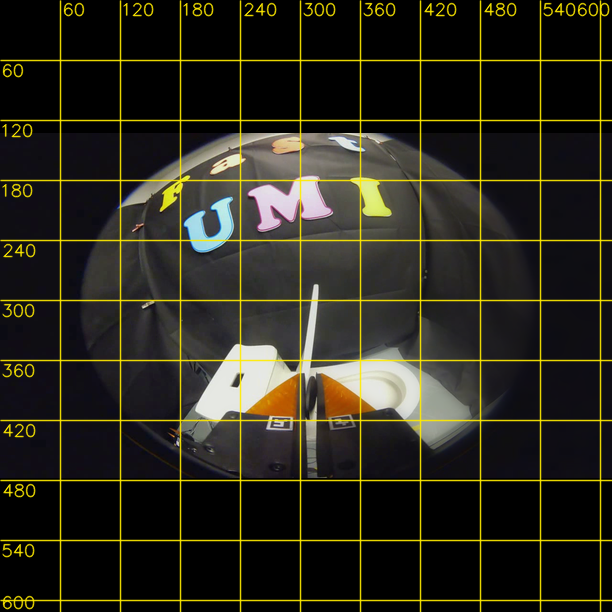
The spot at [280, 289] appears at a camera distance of 29.6 inches.
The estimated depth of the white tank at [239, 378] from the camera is 15.8 inches.
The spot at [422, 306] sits 34.4 inches from the camera.
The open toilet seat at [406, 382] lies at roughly 16.3 inches from the camera.
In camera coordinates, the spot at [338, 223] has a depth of 24.0 inches.
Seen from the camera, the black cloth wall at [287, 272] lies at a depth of 28.1 inches.
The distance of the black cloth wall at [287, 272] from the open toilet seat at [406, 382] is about 28.7 inches.
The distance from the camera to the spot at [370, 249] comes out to 26.4 inches.
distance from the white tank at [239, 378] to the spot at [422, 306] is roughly 44.1 inches
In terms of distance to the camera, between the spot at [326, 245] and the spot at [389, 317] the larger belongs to the spot at [389, 317].
